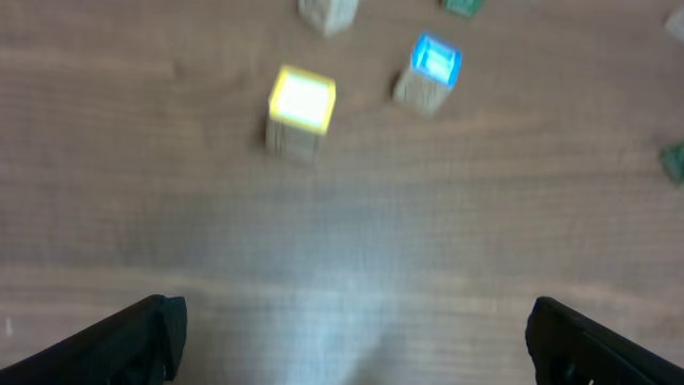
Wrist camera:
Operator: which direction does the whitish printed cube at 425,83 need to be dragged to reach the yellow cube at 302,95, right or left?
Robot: Left
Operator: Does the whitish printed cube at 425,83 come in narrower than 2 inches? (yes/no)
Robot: Yes
